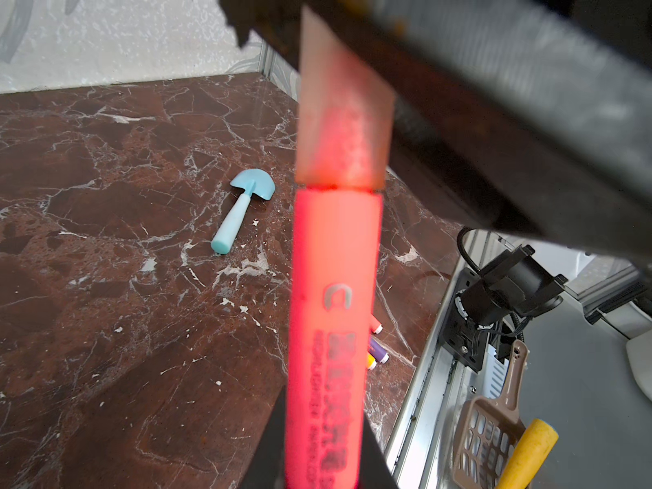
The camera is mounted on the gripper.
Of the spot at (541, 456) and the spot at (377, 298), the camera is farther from the spot at (377, 298).
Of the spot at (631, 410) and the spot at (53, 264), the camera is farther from the spot at (631, 410).
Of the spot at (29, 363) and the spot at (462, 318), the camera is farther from the spot at (462, 318).
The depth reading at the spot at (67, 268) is 292 mm.
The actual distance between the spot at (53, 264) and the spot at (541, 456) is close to 553 mm.
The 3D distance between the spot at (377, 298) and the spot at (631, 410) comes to 489 mm.
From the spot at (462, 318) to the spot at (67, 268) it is 542 mm.
